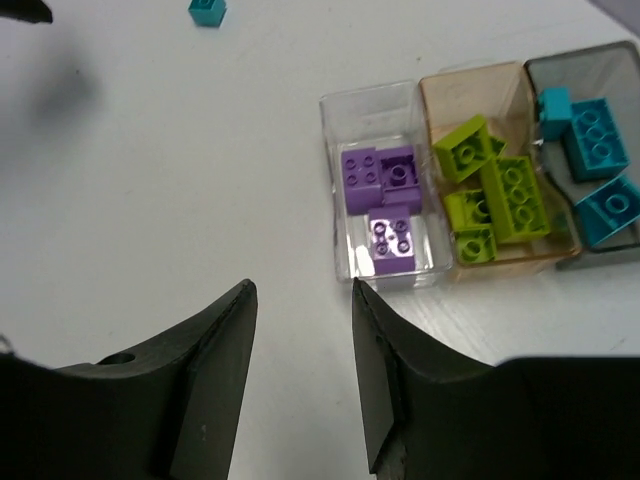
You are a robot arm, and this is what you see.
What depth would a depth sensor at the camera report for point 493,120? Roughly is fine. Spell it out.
three hundred sixty-one millimetres
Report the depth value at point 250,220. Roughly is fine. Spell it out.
three hundred seventy-three millimetres
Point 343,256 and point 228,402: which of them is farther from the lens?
point 343,256
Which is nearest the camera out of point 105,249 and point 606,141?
point 606,141
